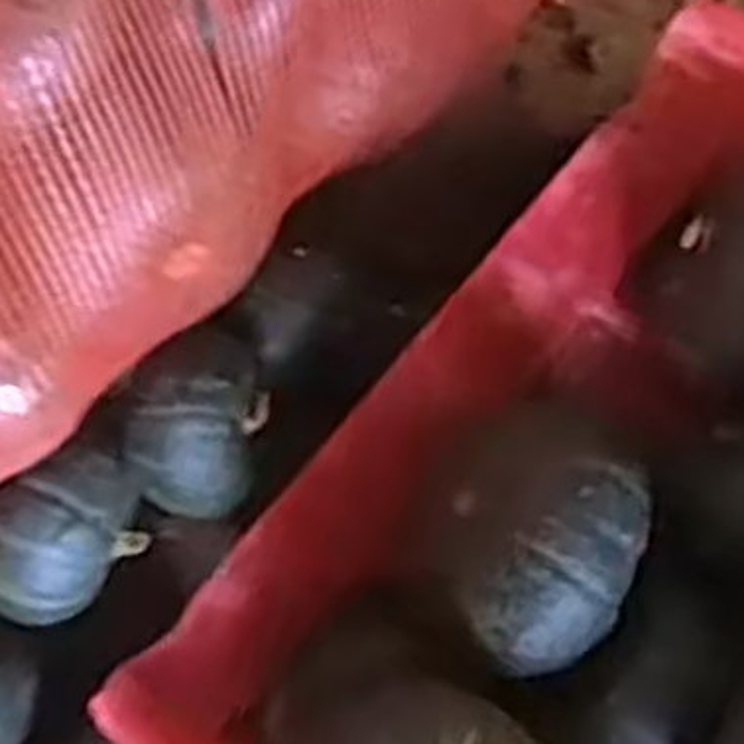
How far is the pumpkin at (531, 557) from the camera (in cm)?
54.9
